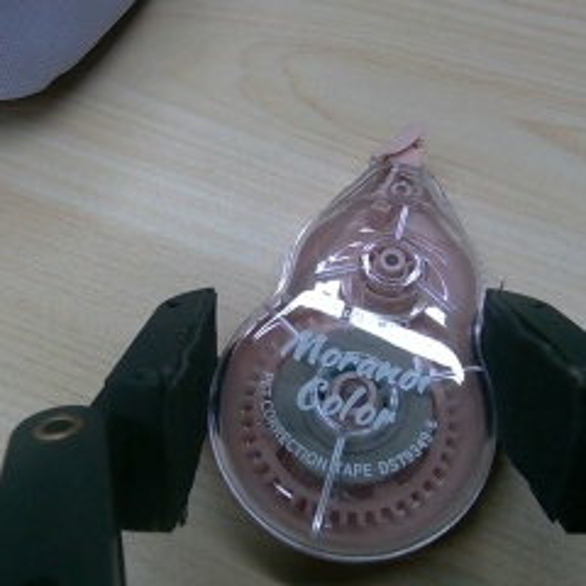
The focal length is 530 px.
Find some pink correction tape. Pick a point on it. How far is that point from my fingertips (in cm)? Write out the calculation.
Where the fingertips would meet: at (343, 323), depth ≈ 11.2 cm
Pink correction tape: at (350, 421), depth ≈ 7.8 cm
Forward = object depth − fingertip depth = 7.8 − 11.2 = -3.4 cm
Right of the fingertips ≈ -0.2 cm
Down from the fingertips ≈ 1.2 cm
Total distance = √(forward² + right² + down²) = √((-3.4)² + (-0.2)² + 1.2²) = 3.6 cm
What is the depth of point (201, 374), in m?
0.083
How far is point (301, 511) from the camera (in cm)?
7.7
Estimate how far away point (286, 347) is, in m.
0.083
